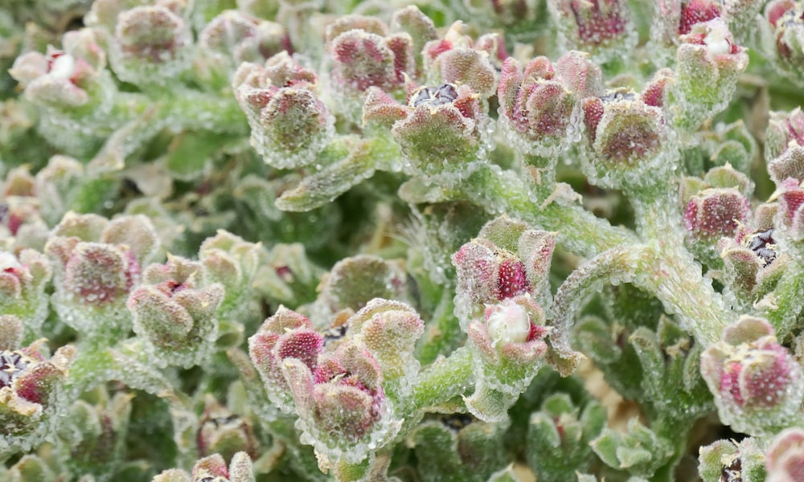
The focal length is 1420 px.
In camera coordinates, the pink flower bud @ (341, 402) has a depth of 12.0 centimeters.
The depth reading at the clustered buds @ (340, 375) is 12.2 centimeters.
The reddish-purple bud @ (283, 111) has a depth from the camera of 13.6 centimeters.
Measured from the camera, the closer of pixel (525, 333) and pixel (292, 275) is pixel (525, 333).
